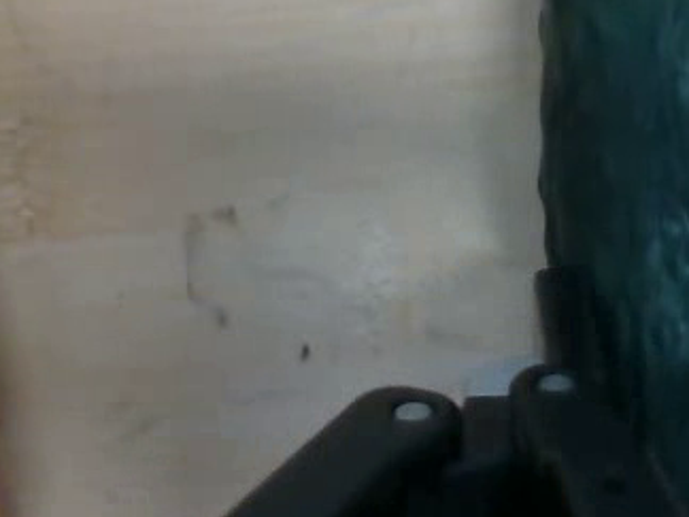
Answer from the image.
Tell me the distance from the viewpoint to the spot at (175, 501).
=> The camera is 9.4 inches from the spot at (175, 501).
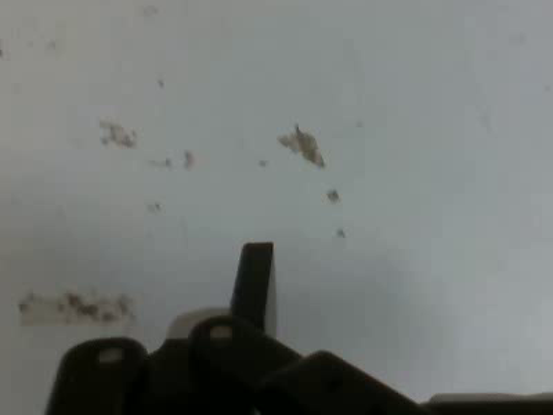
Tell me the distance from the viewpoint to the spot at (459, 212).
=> The camera is 12.9 inches from the spot at (459, 212).
